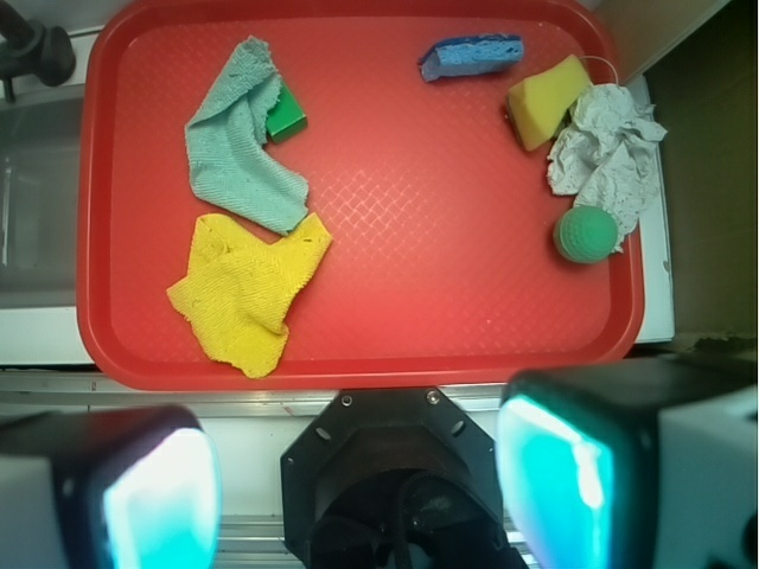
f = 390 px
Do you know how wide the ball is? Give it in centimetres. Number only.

4.2

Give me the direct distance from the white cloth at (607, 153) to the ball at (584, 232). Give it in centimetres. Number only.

6.7

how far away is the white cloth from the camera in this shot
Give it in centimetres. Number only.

27.4

